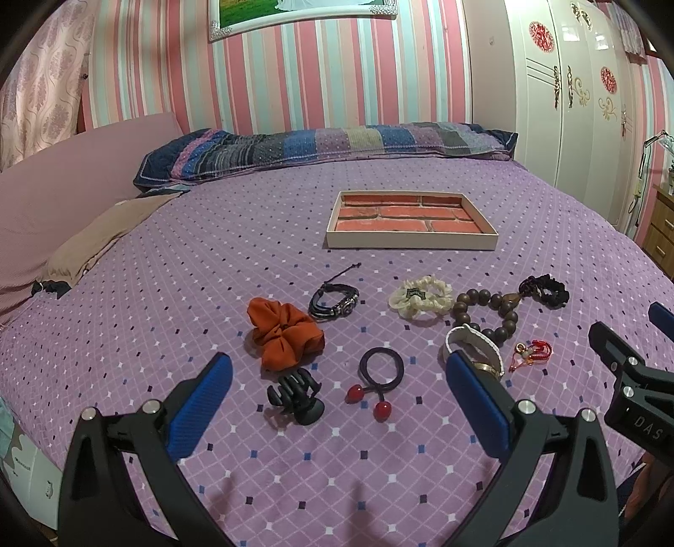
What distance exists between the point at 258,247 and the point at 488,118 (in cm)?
174.5

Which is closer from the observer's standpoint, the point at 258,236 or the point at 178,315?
the point at 178,315

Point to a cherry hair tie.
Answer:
(379,379)

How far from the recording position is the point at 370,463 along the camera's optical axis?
0.605 feet

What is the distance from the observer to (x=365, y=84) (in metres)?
1.453

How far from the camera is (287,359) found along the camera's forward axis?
0.828 feet

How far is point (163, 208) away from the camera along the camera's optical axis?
0.882 metres

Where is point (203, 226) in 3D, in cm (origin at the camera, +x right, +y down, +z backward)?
(-38.7, -14.4, -66.7)

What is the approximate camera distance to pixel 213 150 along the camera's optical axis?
50.88 inches

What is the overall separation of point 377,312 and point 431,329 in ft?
0.243

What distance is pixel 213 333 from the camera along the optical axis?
316mm

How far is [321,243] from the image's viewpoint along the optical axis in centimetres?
50.4

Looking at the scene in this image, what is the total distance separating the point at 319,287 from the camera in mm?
386

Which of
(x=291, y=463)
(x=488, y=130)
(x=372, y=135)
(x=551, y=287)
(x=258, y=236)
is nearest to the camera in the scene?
(x=291, y=463)

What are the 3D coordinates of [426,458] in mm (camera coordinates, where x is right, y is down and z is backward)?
(79, 164, -181)

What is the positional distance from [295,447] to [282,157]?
48.62 inches

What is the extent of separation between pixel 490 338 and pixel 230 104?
6.859 ft

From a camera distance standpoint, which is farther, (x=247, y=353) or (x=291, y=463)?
(x=247, y=353)
